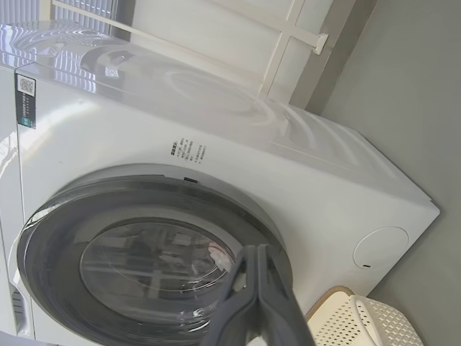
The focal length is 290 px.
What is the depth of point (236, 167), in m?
0.41
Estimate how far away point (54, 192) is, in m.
0.42
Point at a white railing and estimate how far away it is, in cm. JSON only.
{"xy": [286, 26], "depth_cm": 95.8}
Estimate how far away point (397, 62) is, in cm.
74.2
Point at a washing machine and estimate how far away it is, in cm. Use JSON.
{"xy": [125, 166], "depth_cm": 39.8}
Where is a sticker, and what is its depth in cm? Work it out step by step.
Position in the image: (24, 83)
Edge pixels: (25, 77), (25, 125)
Size in pixels = 125 − 77 = 48 px
True size ≈ 6.1 cm
Depth = focal length × true size / size in pixels = 290 × 6.1 / 48 = 36.9 cm
